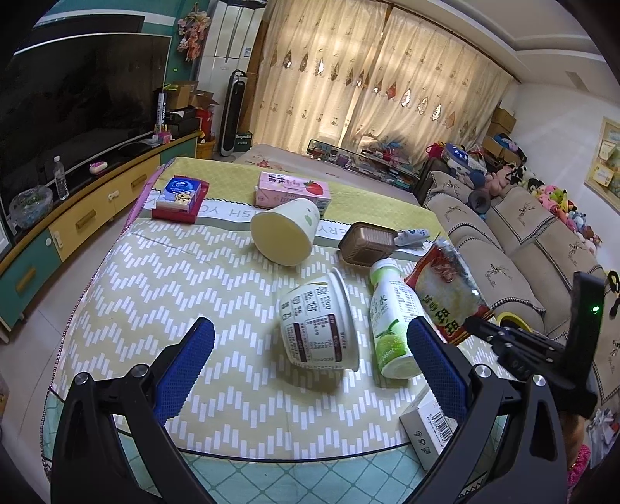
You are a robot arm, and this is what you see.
how far away is the spot at pixel (x=256, y=367) from the spot at pixel (x=129, y=280)
Options: 0.820 meters | 0.077 meters | 0.373 meters | 0.170 meters
0.170 meters

quick q: the spot at pixel (x=232, y=125) farther from cam than the spot at pixel (x=129, y=280)?
Options: Yes | No
Yes

How much distance separates the camera from the spot at pixel (x=327, y=408)?
Options: 0.122 meters | 0.083 meters | 0.180 meters | 0.265 meters
0.180 meters

Range to the spot at pixel (x=435, y=267)?
Options: 0.352 meters | 0.246 meters
0.246 meters

0.8 meters — is the spot at pixel (x=471, y=101) closer than that to the camera?
Options: No | Yes
No

Give the depth of the spot at pixel (x=231, y=109) relative to the camera.
Options: 3.105 meters | 1.937 meters
1.937 meters

